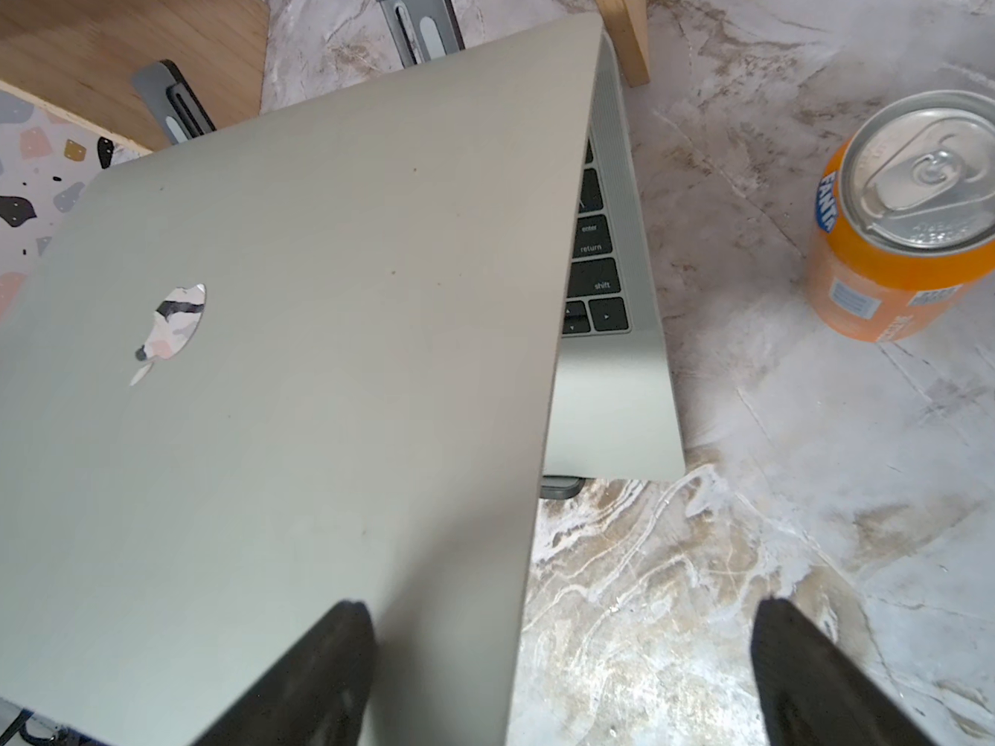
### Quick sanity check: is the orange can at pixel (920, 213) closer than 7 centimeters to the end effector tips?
No.

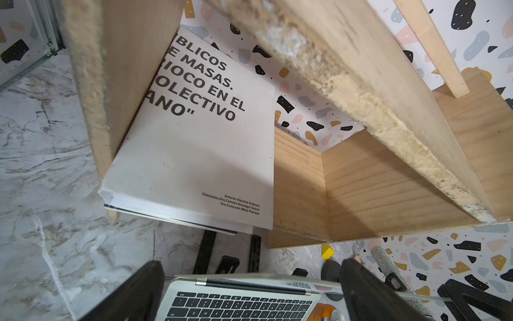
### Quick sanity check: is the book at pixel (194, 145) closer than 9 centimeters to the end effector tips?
No.

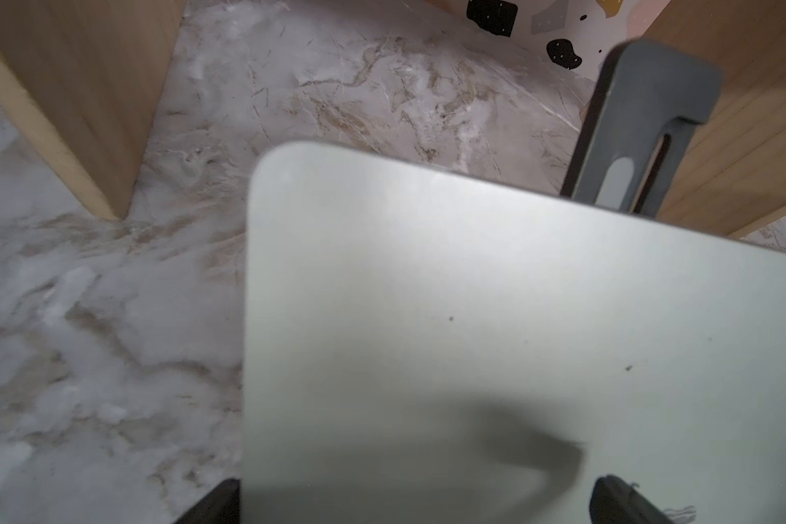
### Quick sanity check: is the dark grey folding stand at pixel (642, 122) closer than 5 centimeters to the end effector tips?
No.

